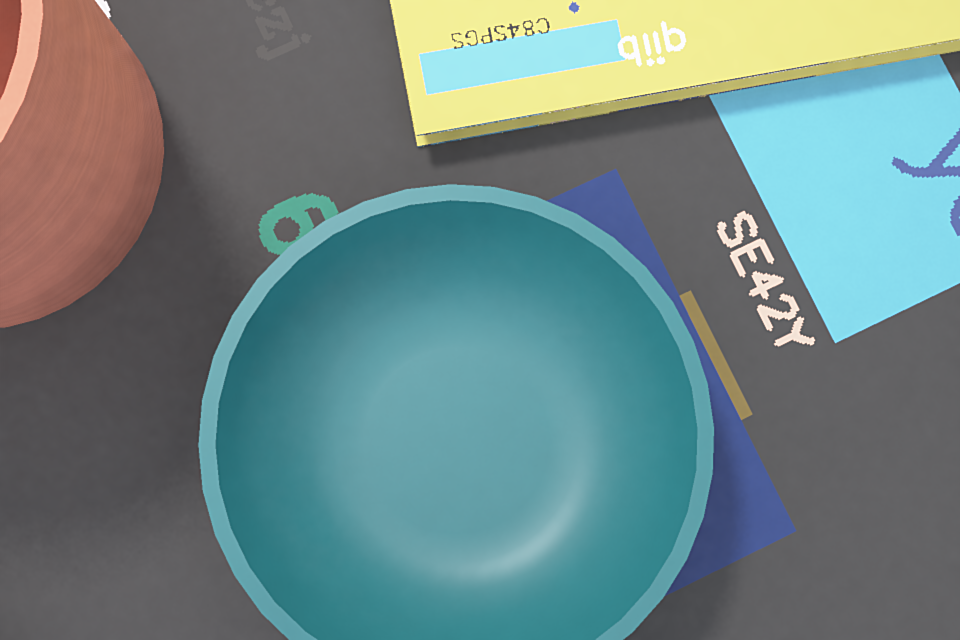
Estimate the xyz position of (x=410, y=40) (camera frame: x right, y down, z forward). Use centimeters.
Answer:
(-1.4, -5.6, 24.8)

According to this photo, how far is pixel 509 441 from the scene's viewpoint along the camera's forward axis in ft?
0.802

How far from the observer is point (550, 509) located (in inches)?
9.57

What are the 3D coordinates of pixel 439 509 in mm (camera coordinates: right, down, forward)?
(-8, 37, 242)

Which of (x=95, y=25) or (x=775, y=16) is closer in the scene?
(x=95, y=25)

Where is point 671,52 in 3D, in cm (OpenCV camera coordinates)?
(3.9, -5.4, 24.9)

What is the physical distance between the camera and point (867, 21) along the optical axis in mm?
251

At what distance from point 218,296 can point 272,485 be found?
4.2 centimetres

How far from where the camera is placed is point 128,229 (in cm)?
24.4

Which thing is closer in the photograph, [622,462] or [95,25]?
[95,25]

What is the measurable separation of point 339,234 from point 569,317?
4.8 centimetres

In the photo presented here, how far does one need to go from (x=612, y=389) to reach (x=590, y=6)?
0.078 meters

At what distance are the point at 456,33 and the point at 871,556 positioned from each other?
13.4 centimetres

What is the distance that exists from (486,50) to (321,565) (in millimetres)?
107

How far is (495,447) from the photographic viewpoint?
244 millimetres

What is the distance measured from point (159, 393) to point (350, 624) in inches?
2.43

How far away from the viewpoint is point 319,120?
0.256 m

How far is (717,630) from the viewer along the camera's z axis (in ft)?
0.804

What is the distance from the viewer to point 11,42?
25.2 centimetres

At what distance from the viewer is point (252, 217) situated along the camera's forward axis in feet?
0.829
